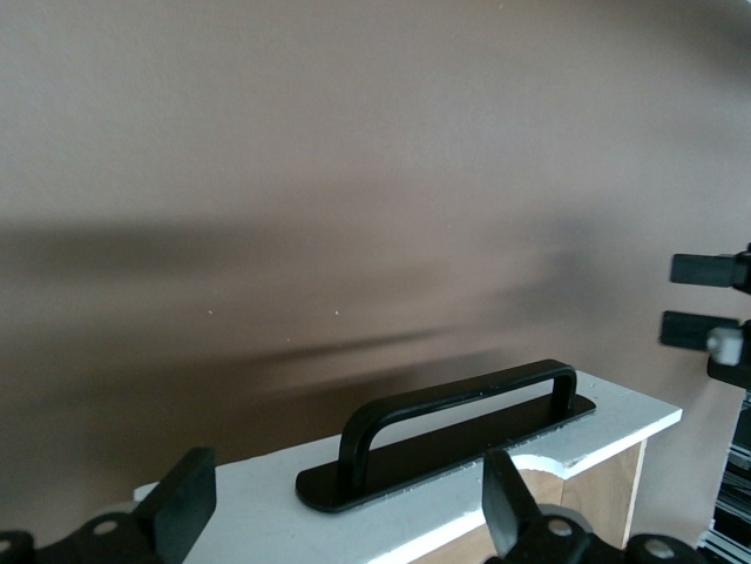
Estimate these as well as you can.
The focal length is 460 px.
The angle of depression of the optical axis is 52°.
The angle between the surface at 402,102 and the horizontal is 0°.
